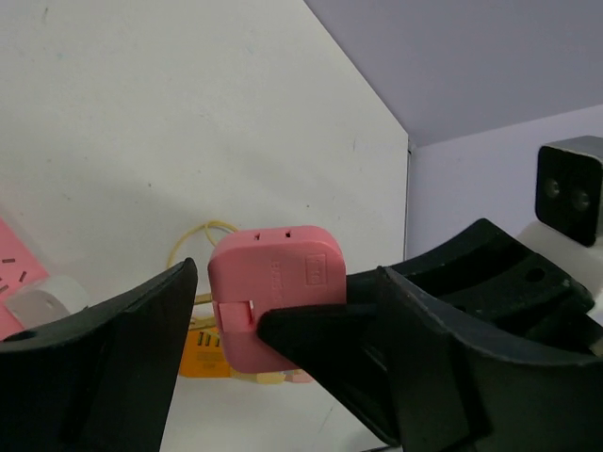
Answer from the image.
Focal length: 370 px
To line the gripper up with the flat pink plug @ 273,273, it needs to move 0.005 metres to the left.
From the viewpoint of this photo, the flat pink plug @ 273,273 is 0.152 metres away.
